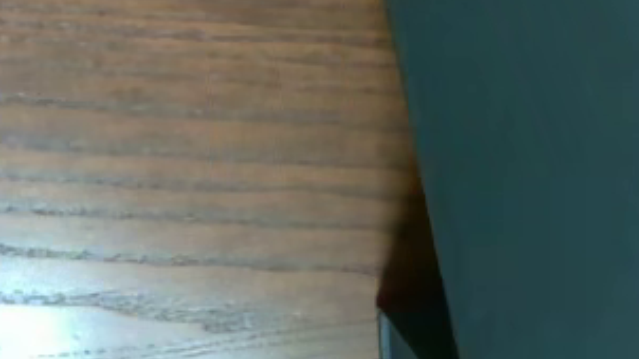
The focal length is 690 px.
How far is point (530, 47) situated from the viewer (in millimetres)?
180

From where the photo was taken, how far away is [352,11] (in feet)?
0.70

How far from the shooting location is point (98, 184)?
20.8cm

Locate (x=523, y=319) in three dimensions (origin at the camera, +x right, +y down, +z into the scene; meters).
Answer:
(0.048, 0.033, 0.161)

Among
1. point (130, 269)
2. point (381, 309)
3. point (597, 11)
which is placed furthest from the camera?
point (381, 309)

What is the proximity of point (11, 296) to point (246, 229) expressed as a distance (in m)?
0.07

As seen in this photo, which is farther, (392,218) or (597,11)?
(392,218)

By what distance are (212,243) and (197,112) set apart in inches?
1.65

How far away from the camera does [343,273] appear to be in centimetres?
23.1

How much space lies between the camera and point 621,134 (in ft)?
0.59

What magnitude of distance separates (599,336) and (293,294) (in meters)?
0.10

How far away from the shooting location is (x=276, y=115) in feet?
0.70

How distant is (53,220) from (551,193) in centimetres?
14.2

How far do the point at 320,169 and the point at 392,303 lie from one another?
0.177 ft

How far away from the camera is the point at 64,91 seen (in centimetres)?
20.1

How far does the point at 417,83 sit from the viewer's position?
0.17 metres

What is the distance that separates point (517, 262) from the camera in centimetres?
16.5

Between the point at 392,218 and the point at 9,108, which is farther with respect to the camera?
the point at 392,218

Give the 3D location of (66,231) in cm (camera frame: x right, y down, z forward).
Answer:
(-7.6, 1.5, 21.0)

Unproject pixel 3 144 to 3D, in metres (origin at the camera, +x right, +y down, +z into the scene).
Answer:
(-0.091, -0.010, 0.201)

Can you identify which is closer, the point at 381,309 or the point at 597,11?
the point at 597,11

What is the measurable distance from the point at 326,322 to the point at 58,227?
0.09m

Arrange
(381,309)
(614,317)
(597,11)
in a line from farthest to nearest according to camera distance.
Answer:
(381,309)
(597,11)
(614,317)
